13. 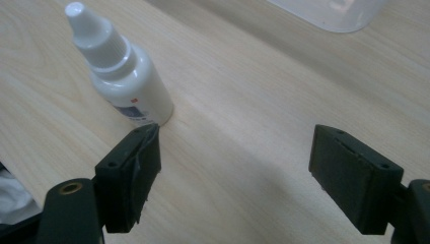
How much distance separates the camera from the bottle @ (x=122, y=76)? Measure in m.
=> 0.096
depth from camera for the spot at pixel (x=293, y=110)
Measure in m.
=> 0.147
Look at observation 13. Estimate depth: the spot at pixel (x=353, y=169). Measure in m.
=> 0.072
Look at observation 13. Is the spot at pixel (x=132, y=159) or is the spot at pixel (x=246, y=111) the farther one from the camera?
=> spot at pixel (x=246, y=111)
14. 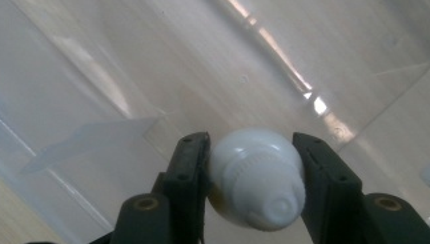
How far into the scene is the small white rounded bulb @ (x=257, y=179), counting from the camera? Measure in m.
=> 0.073
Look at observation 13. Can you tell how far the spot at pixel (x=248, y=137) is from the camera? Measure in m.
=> 0.142
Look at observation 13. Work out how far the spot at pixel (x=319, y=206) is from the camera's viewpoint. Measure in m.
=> 0.127
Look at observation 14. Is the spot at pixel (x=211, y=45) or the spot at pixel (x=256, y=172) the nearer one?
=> spot at pixel (x=256, y=172)
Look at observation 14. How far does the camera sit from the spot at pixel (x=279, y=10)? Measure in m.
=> 0.173
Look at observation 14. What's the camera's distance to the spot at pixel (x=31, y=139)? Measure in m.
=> 0.186
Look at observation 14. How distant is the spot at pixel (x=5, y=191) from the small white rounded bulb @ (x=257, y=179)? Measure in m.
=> 0.189
